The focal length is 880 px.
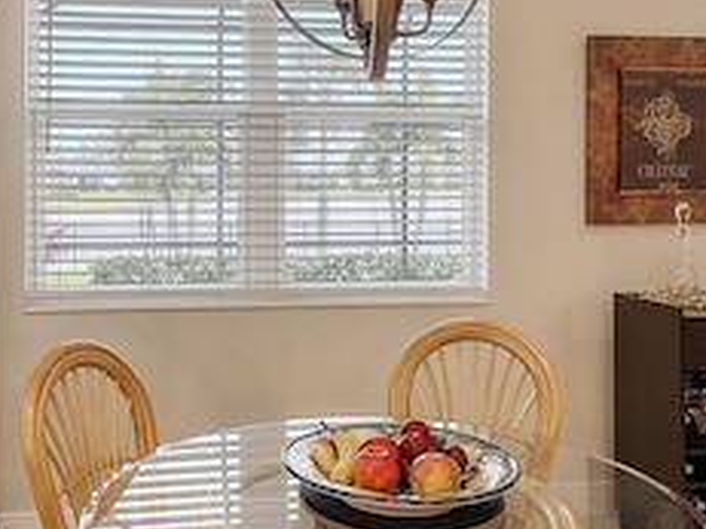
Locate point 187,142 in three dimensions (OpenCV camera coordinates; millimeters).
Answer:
(-610, -451, 3160)

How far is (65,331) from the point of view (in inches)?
121

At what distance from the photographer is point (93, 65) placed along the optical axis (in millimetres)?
3032

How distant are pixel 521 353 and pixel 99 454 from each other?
114 cm

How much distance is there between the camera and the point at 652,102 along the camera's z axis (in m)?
3.49

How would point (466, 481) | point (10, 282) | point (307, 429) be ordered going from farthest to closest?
point (10, 282)
point (307, 429)
point (466, 481)

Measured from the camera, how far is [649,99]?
3.49 m

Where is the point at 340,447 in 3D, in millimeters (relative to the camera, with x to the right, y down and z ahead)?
(-32, 363, 1833)

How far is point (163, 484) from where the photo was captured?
186cm

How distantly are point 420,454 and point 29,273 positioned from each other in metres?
1.88

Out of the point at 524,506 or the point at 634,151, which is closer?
the point at 524,506

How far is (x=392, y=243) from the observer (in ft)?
11.1

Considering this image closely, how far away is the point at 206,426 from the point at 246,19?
4.87 ft

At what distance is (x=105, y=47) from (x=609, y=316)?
7.12 ft

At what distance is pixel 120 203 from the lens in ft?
10.3

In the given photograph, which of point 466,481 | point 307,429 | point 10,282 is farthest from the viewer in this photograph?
point 10,282

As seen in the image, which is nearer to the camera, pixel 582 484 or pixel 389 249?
pixel 582 484

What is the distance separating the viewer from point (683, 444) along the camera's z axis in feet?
10.4

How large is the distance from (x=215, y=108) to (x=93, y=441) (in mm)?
1438

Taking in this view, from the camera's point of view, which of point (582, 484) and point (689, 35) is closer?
point (582, 484)

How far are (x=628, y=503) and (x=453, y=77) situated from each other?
1.88 metres

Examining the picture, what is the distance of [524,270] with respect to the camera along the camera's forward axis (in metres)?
3.46

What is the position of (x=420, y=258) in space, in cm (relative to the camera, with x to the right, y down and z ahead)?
(24, -3, 342)
